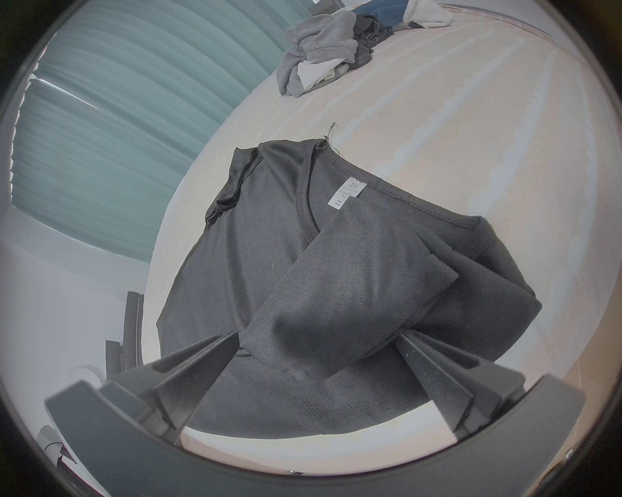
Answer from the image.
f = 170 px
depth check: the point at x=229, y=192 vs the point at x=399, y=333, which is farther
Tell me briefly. the point at x=229, y=192
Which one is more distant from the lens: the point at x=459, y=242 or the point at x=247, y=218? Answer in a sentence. That's the point at x=247, y=218.
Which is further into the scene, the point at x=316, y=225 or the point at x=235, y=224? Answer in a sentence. That would be the point at x=235, y=224.
